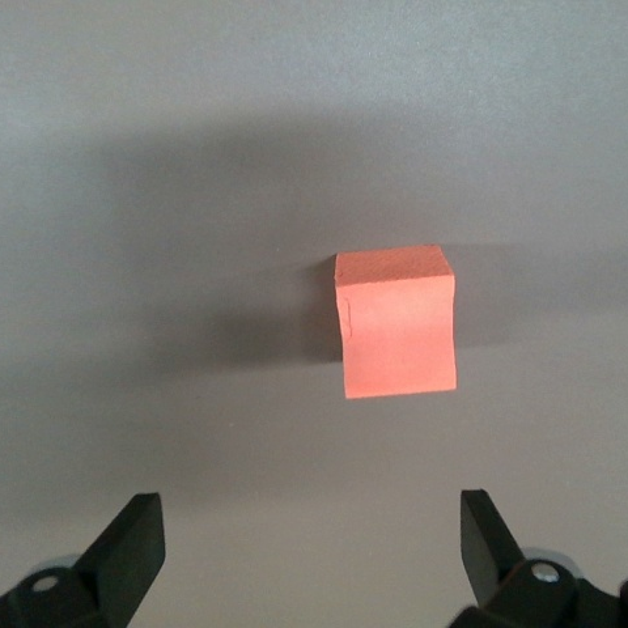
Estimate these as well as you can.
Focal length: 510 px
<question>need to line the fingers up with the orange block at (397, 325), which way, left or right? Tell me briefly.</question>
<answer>Confirmed: right.</answer>
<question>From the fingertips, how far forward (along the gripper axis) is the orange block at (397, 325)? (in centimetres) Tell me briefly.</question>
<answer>10.0 cm.</answer>
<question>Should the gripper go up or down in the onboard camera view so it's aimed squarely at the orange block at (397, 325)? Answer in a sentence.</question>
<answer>I'd say up.</answer>
